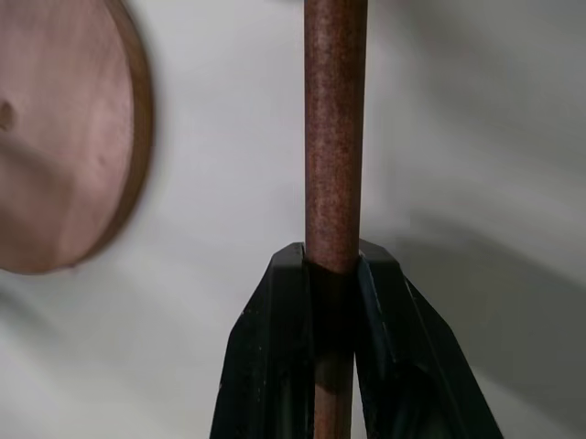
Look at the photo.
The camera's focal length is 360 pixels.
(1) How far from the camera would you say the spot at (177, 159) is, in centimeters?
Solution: 14.5 cm.
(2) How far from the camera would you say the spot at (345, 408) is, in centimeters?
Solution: 8.7 cm.
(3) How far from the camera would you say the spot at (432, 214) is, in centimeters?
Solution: 11.3 cm.
